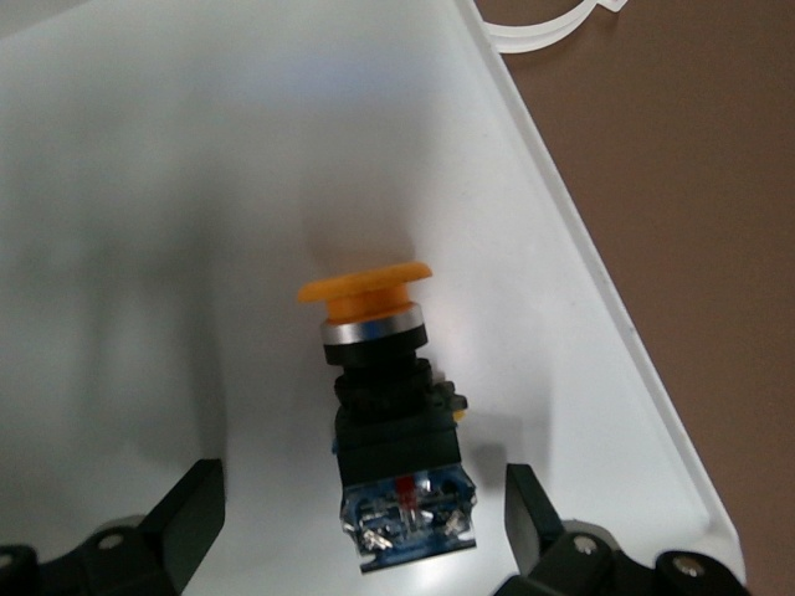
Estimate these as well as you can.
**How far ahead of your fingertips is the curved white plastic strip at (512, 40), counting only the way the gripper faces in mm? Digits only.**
208

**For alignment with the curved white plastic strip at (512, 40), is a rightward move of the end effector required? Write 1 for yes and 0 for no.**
1

